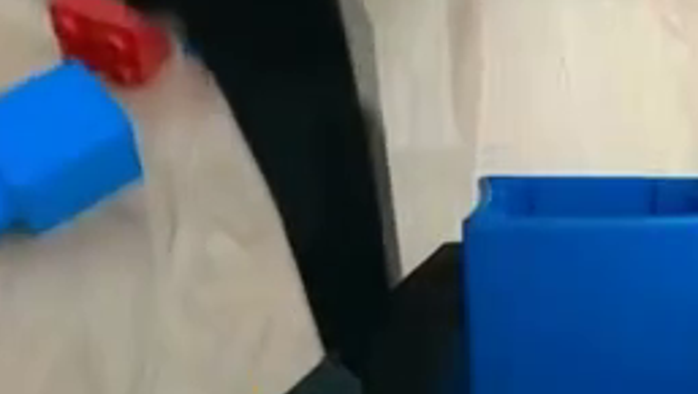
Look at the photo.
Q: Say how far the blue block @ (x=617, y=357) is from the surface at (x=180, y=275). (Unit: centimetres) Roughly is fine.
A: about 22 centimetres
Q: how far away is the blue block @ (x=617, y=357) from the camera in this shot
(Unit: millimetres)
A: about 84 millimetres
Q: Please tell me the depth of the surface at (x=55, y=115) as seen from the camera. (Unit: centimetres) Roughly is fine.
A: about 28 centimetres
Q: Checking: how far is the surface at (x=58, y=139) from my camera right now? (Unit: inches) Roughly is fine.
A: about 11 inches
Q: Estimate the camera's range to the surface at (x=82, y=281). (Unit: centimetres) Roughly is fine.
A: about 29 centimetres
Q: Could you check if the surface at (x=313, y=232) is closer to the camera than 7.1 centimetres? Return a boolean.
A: false
